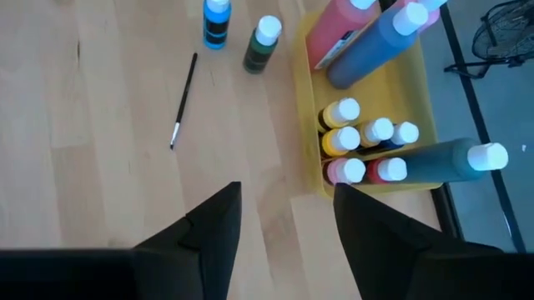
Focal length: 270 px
Would nudging the green bottle located at (264,37) leftward in the camera's view give it more room from the blue bottle located at (388,37)? Return JSON. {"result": "yes"}
To keep the blue bottle located at (388,37) from colliding with the green bottle located at (264,37), which sideways direction in the image should it not be moved, left or right? Return JSON. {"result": "left"}
